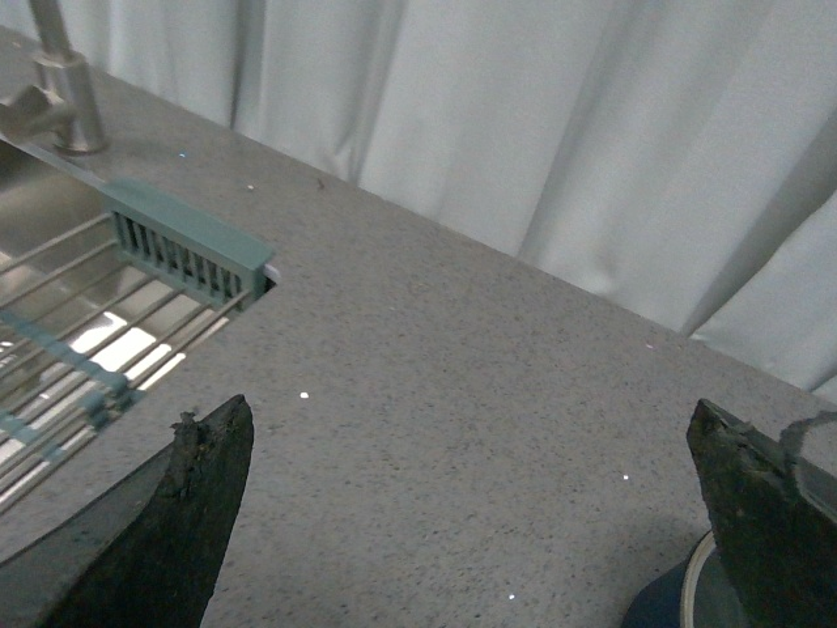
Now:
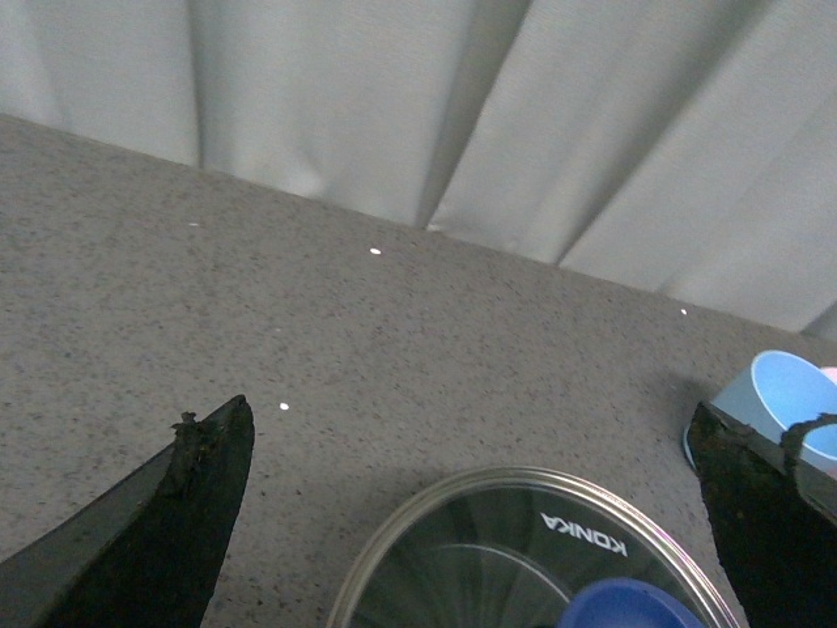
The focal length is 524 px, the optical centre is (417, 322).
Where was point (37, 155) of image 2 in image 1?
[417, 233]
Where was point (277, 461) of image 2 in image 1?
[581, 480]
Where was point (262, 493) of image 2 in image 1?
[570, 500]
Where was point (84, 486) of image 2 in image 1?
[458, 456]
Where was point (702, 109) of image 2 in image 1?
out of view
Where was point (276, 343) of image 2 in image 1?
[576, 397]
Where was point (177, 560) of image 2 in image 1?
on the gripper
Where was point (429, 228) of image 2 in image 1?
[693, 337]
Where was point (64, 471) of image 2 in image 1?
[446, 443]
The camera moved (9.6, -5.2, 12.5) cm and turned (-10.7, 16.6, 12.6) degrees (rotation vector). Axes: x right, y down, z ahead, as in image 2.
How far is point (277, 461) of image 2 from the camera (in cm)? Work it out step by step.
In image 1: (581, 480)
Lens distortion: small
Without the rotation = (581, 480) rotated by (10.7, -16.6, -12.6) degrees = (440, 353)
Shift in x = 440 - 277 = 163 px
Pixels from centre = 440 - 417 = 23 px
Depth = (focal length × move right - pixels from centre × move ahead) / shift = (524 × 9.6 - 23 × 12.5) / 163 = (5030.4 - 287.5) / 163 = 4742.9 / 163 = 29.1 cm
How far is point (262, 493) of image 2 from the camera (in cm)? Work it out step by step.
In image 1: (570, 500)
Lens distortion: small
Without the rotation = (570, 500) rotated by (10.7, -16.6, -12.6) degrees = (434, 373)
Shift in x = 434 - 262 = 172 px
Pixels from centre = 434 - 417 = 17 px
Depth = (focal length × move right - pixels from centre × move ahead) / shift = (524 × 9.6 - 17 × 12.5) / 172 = (5030.4 - 212.5) / 172 = 4817.9 / 172 = 28.0 cm
